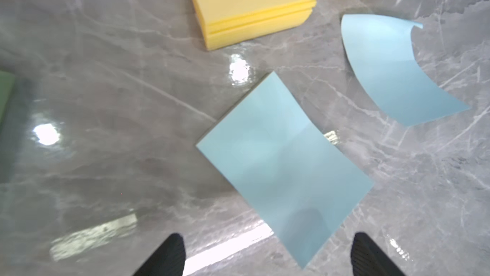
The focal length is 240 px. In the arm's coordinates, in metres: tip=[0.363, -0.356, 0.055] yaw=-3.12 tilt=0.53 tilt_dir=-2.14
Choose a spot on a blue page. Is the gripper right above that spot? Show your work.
Blue page: at (290, 172)
Going straight down, the gripper lands at: (252, 214)
Error right in the image ≈ 0.020 m
Error up in the image ≈ 0.019 m
Image right, in the arm's axes = (cos(yaw), sin(yaw)) = (cos(-3.12), sin(-3.12)) = (-1.000, -0.022)
Image up, in the arm's axes = (-sin(yaw), cos(yaw)) = (0.022, -1.000)
Move = error right × image right + error up × image up = 0.020 × (-1.000, -0.022) + 0.019 × (0.022, -1.000) = (-0.020, -0.019) m
Goal = tip + move = (0.363, -0.356) + (-0.020, -0.019) = (0.343, -0.375) m
Distance to move = √((-0.020)² + (-0.019)²) = 0.028 m
Lined up (within 0.02 m)? 0.028 ≥ 0.02, so no
